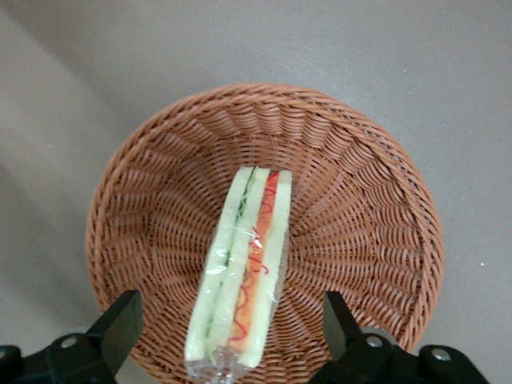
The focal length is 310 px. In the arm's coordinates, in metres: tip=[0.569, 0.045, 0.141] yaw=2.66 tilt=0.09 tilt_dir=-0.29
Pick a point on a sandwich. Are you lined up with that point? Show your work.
Sandwich: pixel (240, 272)
Where the gripper would land: (246, 259)
Gap right in the image ≈ -0.003 m
Gap up in the image ≈ -0.007 m
Image right, in the arm's axes = (cos(yaw), sin(yaw)) = (cos(2.66), sin(2.66)) = (-0.886, 0.463)
Image up, in the arm's axes = (-sin(yaw), cos(yaw)) = (-0.463, -0.886)
Move = gap right × image right + gap up × image up = -0.003 × (-0.886, 0.463) + (-0.007) × (-0.463, -0.886) = (0.006, 0.005) m
New position = tip + move = (0.569, 0.045) + (0.006, 0.005) = (0.575, 0.050) m
Distance to move = √(0.006² + 0.005²) = 0.008 m
Lined up (within 0.02 m)? 0.008 < 0.02, so yes
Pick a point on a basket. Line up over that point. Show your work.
Basket: pixel (360, 208)
Where the gripper would land: (246, 259)
Gap right in the image ≈ 0.094 m
Gap up in the image ≈ 0.019 m
Image right, in the arm's axes = (cos(yaw), sin(yaw)) = (cos(2.66), sin(2.66)) = (-0.886, 0.463)
Image up, in the arm's axes = (-sin(yaw), cos(yaw)) = (-0.463, -0.886)
Move = gap right × image right + gap up × image up = 0.094 × (-0.886, 0.463) + 0.019 × (-0.463, -0.886) = (-0.092, 0.027) m
New position = tip + move = (0.569, 0.045) + (-0.092, 0.027) = (0.477, 0.072) m
Distance to move = √((-0.092)² + 0.027²) = 0.096 m
Lined up before moving (within 0.02 m)? 0.096 ≥ 0.02, so no
